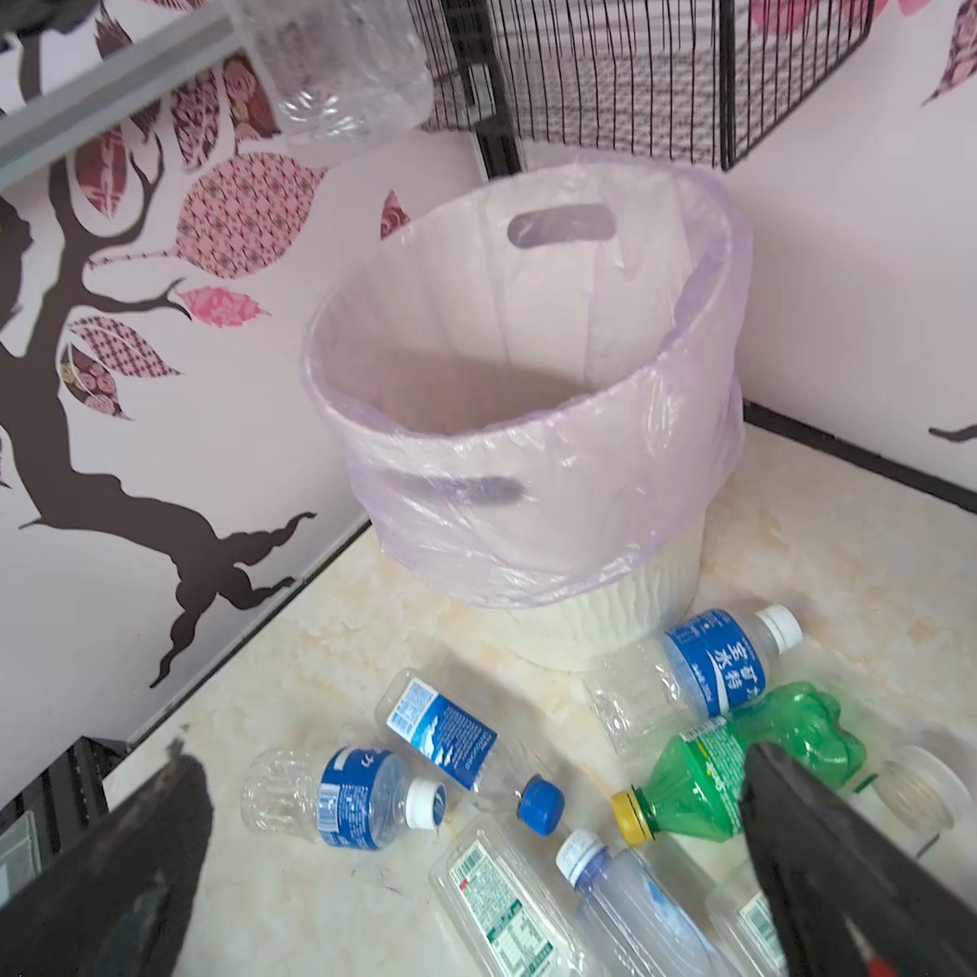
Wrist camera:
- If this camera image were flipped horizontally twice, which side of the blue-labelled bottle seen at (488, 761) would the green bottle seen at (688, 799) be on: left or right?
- Right
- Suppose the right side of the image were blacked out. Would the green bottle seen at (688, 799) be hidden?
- Yes
